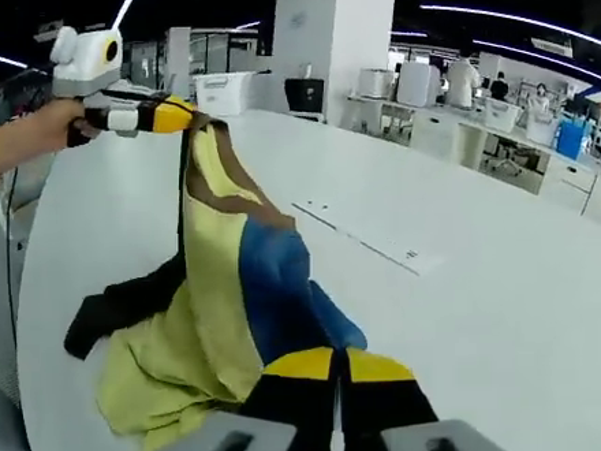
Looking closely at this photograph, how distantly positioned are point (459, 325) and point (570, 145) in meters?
2.122

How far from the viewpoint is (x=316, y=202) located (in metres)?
0.576

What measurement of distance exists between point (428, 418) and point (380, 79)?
2693 millimetres

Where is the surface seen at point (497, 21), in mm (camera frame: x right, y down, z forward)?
(3700, -3989, 3512)

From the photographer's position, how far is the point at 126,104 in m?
0.213

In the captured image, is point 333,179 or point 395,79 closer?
point 333,179

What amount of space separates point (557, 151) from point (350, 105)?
2.103 metres

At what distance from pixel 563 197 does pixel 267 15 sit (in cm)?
371.5

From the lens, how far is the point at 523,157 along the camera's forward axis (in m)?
3.293

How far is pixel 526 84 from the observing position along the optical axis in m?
4.077

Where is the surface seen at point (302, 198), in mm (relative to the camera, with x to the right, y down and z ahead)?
(4, -55, 594)

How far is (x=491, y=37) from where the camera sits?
4248mm

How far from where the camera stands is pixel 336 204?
574 millimetres

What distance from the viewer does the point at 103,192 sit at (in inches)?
24.20

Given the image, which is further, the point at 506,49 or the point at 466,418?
the point at 506,49

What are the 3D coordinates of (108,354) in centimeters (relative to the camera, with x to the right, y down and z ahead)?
(-22.5, 14.8, 25.2)

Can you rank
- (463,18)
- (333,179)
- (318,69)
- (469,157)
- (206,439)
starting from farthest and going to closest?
(463,18) > (318,69) > (469,157) > (333,179) > (206,439)

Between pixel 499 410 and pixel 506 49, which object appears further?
pixel 506 49

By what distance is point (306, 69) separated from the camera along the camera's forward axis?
253.1cm

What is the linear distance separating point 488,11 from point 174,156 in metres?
5.000

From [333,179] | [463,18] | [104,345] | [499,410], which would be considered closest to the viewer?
[499,410]

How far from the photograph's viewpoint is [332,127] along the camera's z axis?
3.919 ft

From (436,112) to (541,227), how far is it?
1.824 m
